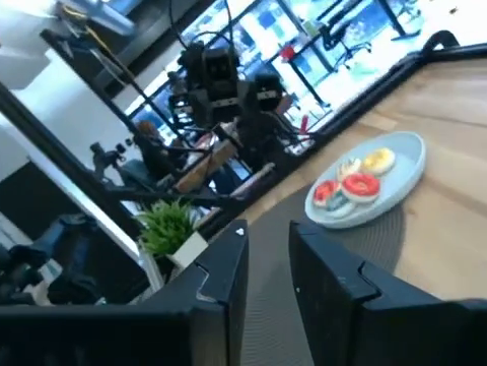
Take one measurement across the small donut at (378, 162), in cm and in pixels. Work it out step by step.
Real size ≈ 4.8 cm
Opposite edges: (363, 171), (394, 153)
Size in pixels = √((394 - 363)² + (171 - 153)²) = 36 px
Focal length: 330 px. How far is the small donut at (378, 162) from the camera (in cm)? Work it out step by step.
Depth = focal length · real size / size in pixels = 330 · 4.8 / 36 = 44.0 cm
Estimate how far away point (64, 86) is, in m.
3.603
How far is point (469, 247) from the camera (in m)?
0.283
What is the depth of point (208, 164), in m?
1.747
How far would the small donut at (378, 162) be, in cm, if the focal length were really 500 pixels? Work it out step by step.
Depth = focal length · real size / size in pixels = 500 · 4.8 / 36 = 66.7 cm
